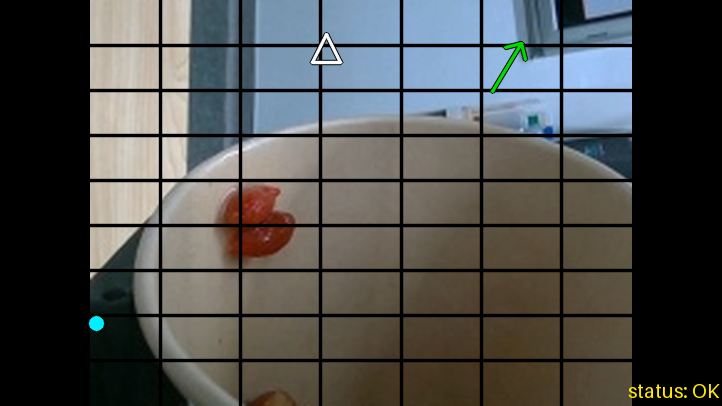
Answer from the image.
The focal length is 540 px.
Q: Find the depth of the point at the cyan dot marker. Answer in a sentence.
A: The estimated depth of the point at the cyan dot marker from the camera is 6.7 cm.
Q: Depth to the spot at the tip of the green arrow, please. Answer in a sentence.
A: The spot at the tip of the green arrow sits 142.3 cm from the camera.
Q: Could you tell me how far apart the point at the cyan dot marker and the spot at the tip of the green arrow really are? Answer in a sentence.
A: The spot at the tip of the green arrow lies at a distance from the point at the cyan dot marker of about 149.5 cm.
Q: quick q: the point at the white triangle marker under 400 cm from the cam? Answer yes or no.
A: Yes.
